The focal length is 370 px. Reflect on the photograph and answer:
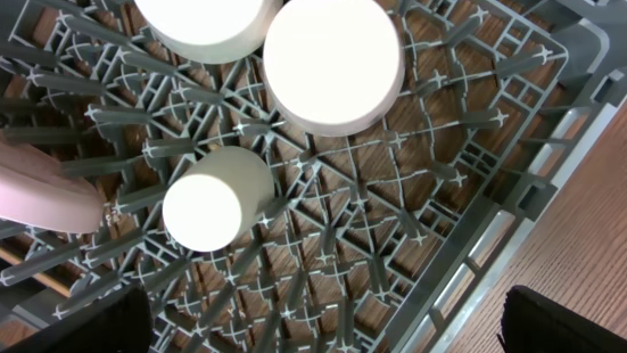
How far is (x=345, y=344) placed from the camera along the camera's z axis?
293 mm

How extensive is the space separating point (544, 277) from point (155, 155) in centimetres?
38.7

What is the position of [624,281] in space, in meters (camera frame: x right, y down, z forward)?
(0.308, 0.104, 0.353)

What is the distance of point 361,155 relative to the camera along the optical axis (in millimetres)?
356

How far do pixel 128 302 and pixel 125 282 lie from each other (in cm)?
34.0

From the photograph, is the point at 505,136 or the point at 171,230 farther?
the point at 505,136

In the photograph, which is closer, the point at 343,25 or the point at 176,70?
the point at 343,25

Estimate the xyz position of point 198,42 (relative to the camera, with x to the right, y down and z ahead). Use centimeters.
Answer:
(-8.4, -9.9, 27.2)

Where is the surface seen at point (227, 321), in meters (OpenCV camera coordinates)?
(-0.089, 0.149, 0.385)

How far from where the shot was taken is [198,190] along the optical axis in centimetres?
25.9

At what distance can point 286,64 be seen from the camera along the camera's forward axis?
0.856 feet

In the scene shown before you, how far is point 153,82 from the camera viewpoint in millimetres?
358

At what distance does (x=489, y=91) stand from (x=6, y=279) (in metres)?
0.45

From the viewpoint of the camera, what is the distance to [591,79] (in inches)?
10.80

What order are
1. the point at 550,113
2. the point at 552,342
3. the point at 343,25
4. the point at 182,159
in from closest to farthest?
the point at 552,342
the point at 343,25
the point at 550,113
the point at 182,159

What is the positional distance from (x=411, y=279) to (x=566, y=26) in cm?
25.9

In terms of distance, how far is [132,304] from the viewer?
3.50 inches

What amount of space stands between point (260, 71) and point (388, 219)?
0.19m

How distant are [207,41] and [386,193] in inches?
8.11

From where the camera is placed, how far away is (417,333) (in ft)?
1.01

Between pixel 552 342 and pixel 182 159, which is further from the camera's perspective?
pixel 182 159

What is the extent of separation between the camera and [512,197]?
285mm

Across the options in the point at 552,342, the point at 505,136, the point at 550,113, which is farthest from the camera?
the point at 505,136
